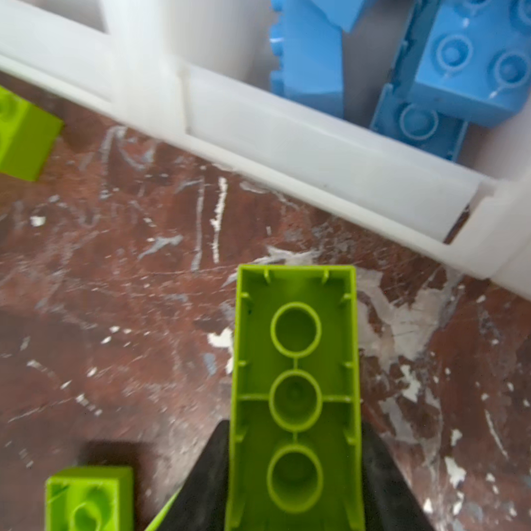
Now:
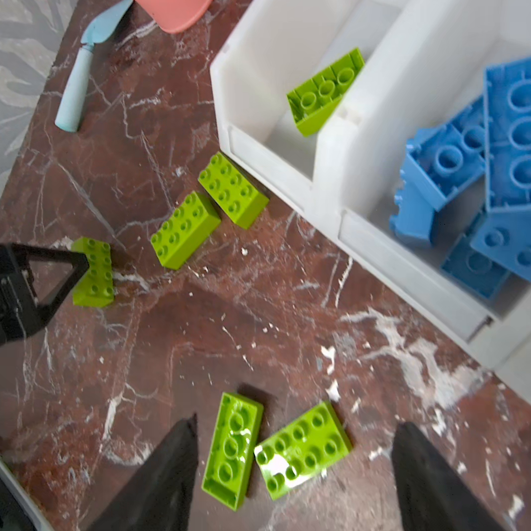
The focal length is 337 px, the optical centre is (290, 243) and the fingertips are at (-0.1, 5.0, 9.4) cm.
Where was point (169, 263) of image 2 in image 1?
out of view
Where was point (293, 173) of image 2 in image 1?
[68, 28]
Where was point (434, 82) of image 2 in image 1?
out of view
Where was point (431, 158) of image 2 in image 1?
out of view
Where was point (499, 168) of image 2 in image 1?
out of view
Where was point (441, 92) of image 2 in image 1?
out of view
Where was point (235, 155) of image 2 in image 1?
out of view
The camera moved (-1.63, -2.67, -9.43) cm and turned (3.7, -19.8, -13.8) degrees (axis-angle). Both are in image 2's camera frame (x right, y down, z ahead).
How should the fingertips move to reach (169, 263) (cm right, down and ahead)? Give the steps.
Match in image 1: out of view, so can't triangulate
Estimated depth: about 30.7 cm
Right of the camera = (x - centre x) * depth / focal length = (169 - 290) * 30.7 / 337 = -11.0 cm
Down from the camera = (y - centre y) * depth / focal length = (263 - 243) * 30.7 / 337 = 1.8 cm
Offset = (right, down, depth) - fingertips = (-11.0, 1.8, 30.7) - (-0.1, 5.0, 9.4) = (-10.9, -3.2, 21.3) cm
Between the fingers? no
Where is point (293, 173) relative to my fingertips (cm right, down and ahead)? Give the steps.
Match in image 1: (68, 28)
Lens distortion: small
Corrected for the turn = (68, 28) rotated by (-3.7, 19.8, 13.8) degrees = (256, 54)
Parallax in y = 54 - 173 = -119 px
Pixels from centre = 54 - 243 = -189 px
Depth = (focal length * move down - pixels from centre * move ahead) / parallax = (337 * (-2.67) - (-189) * (-9.43)) / (-119) = (-899.79 - 1782.27) / (-119) = -2682.06 / (-119) = 22.5 cm
Right of the camera: about 0.2 cm
Down from the camera: about -4.4 cm
Offset = (right, down, depth) - fingertips = (0.2, -4.4, 22.5) - (-0.1, 5.0, 9.4) = (0.3, -9.4, 13.1) cm
Between the fingers? no
